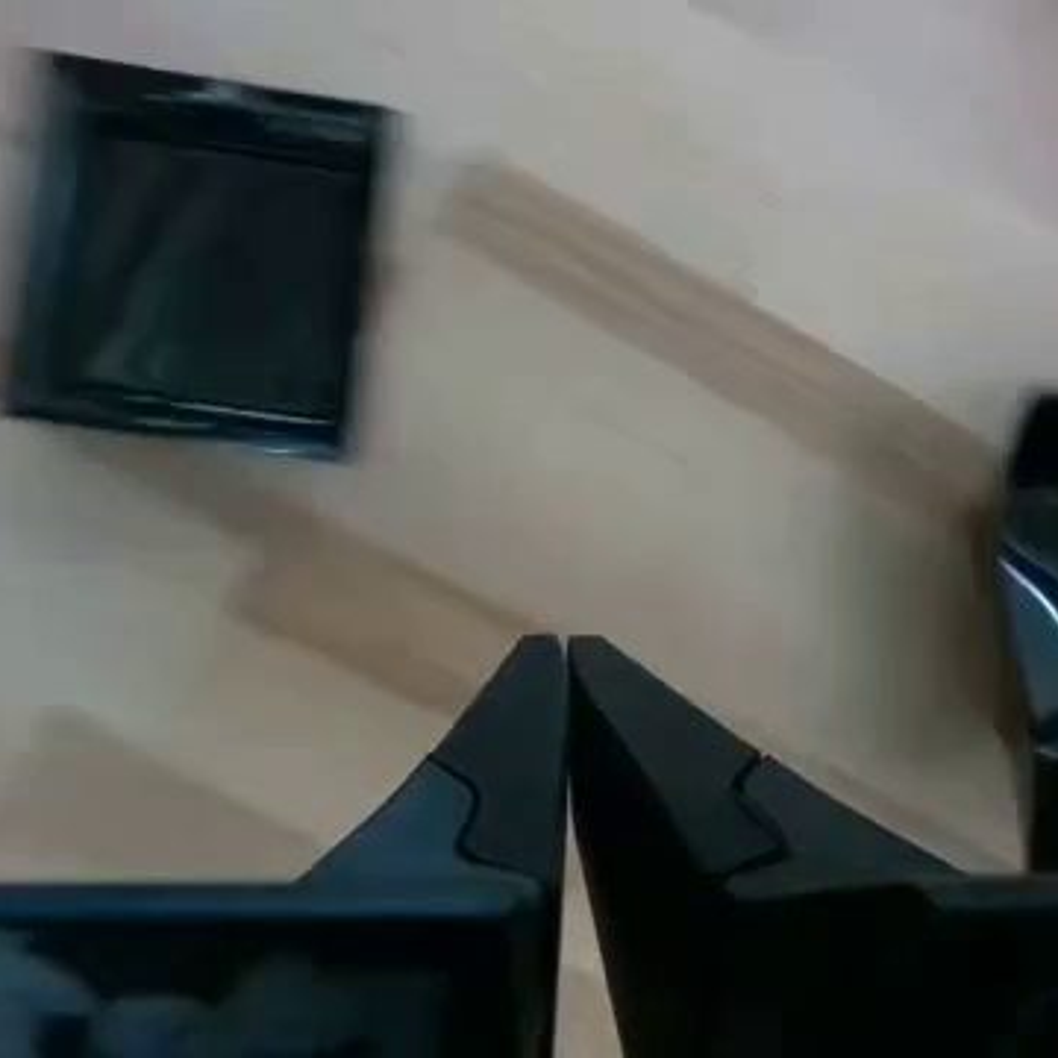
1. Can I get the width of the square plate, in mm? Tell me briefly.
About 60 mm.
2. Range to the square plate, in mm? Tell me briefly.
164 mm or so.
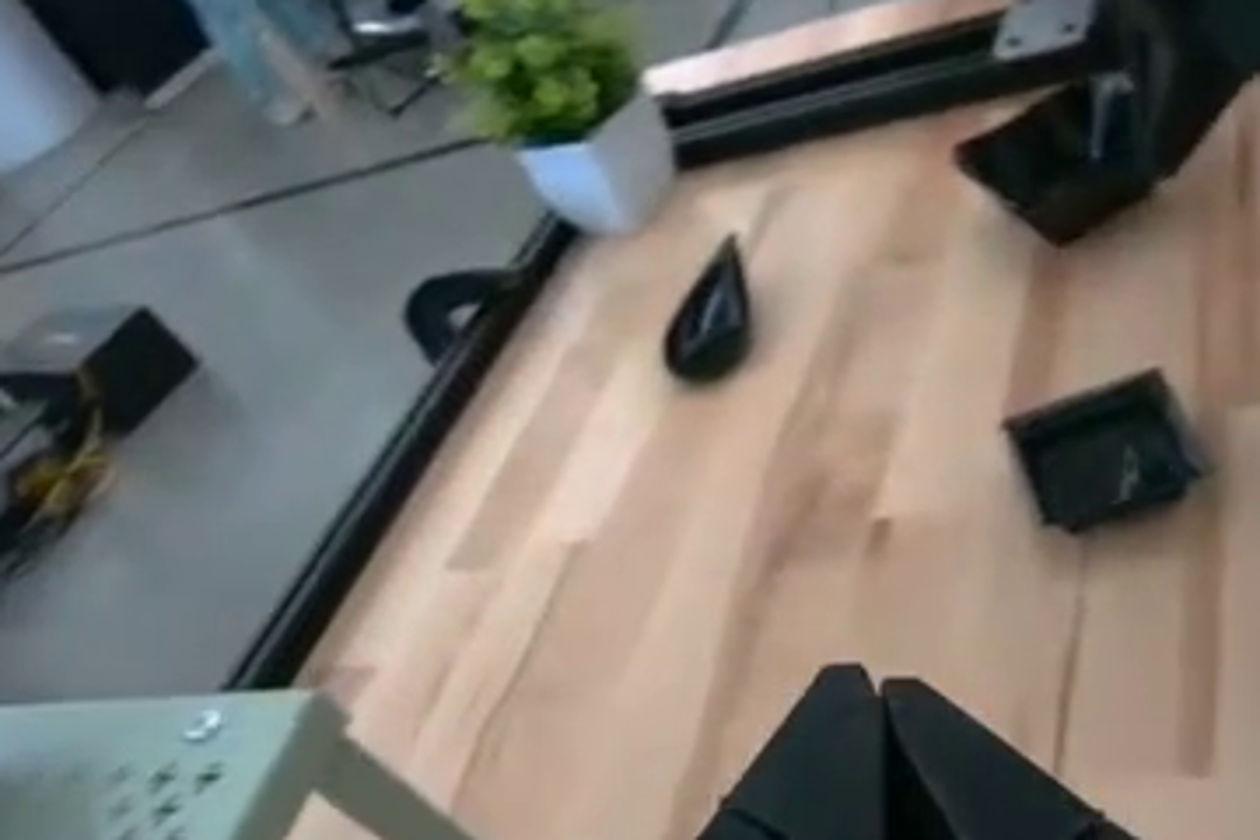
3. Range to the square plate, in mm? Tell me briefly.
410 mm or so.
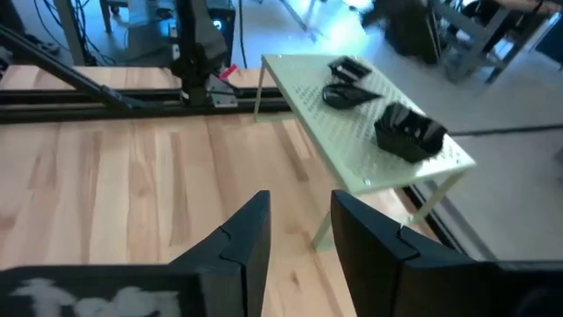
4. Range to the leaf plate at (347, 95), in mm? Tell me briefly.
445 mm or so.
